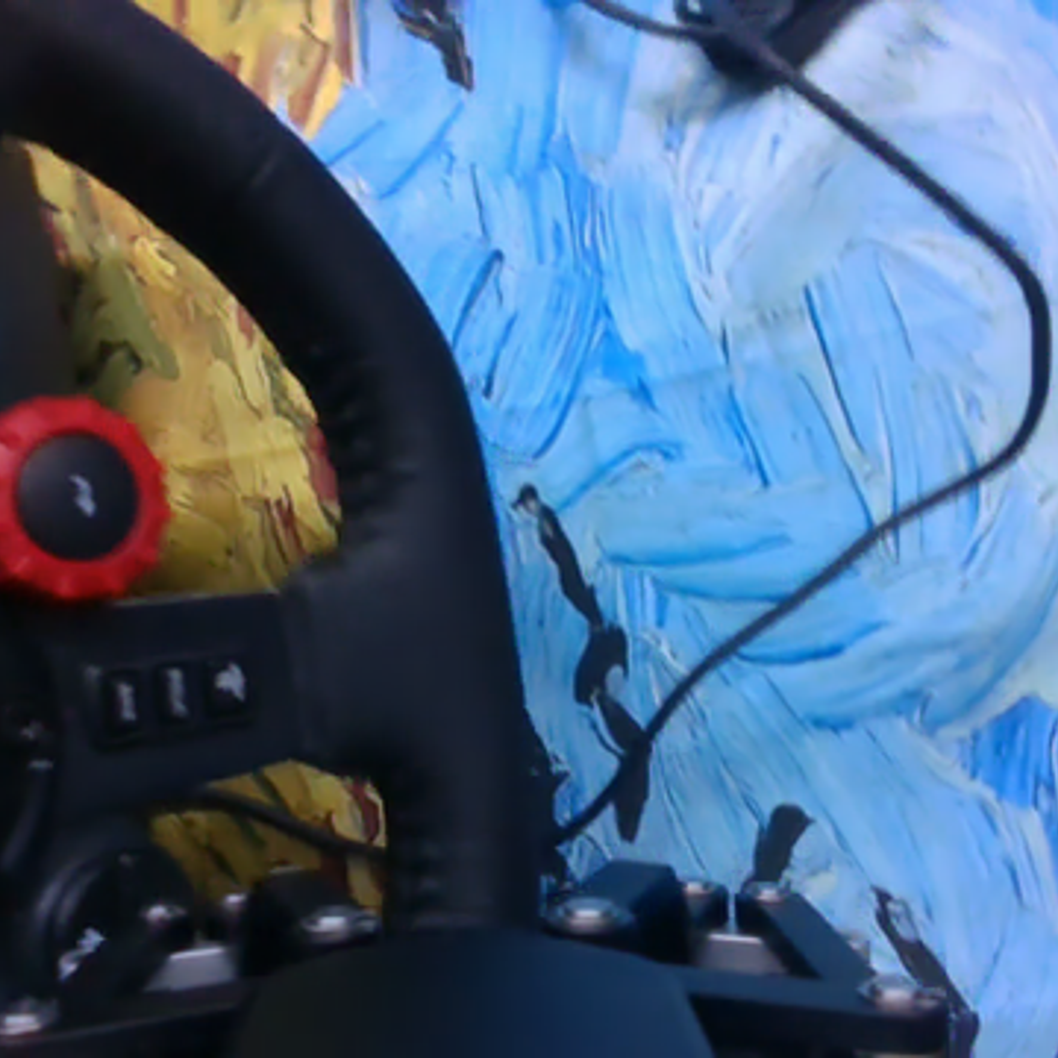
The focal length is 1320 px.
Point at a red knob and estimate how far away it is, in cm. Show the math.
Pixel: (60, 509)
Edges: (60, 398), (60, 601)
Size in pixels = 601 - 398 = 203 px
Actual size ≈ 3.5 cm
Depth = focal length × actual size / size in pixels = 1320 × 3.5 / 203 = 22.8 cm
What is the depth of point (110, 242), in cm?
36.3
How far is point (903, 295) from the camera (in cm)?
35.3
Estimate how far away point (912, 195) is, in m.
0.35
